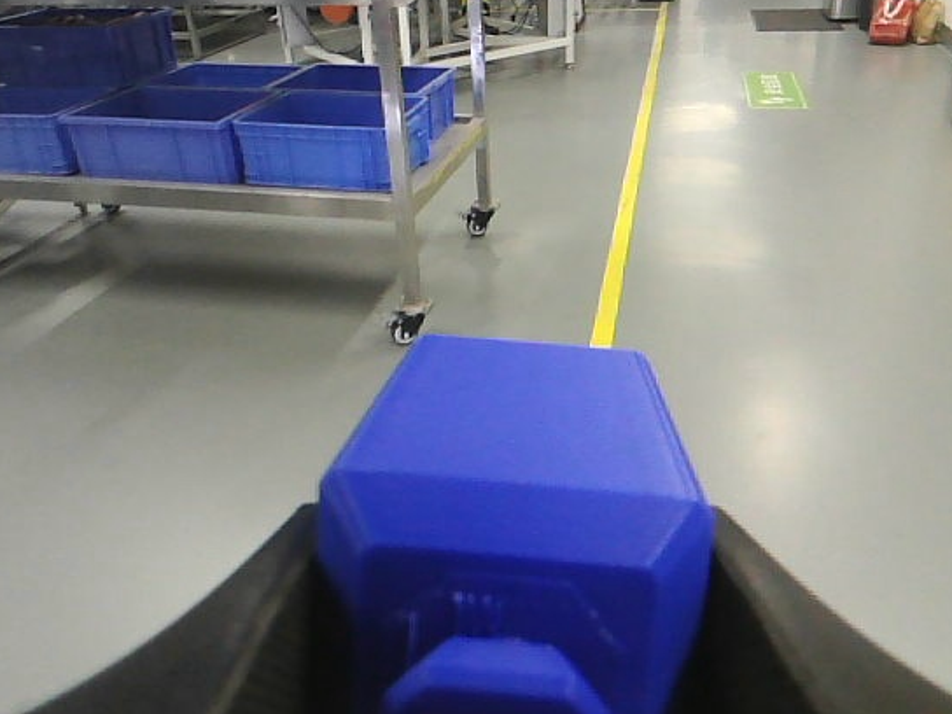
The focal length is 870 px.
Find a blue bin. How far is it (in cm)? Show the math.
Position in the image: (517, 541)
Edge pixels: (324, 567), (707, 569)
Span in pixels = √((707 - 324)² + (569 - 567)²) = 383 px
Actual span ≈ 4.3 cm
Distance = focal length · actual span / span in pixels = 870 · 4.3 / 383 = 9.8 cm
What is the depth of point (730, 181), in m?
3.18
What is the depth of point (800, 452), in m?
1.79
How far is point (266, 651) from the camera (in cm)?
8.3
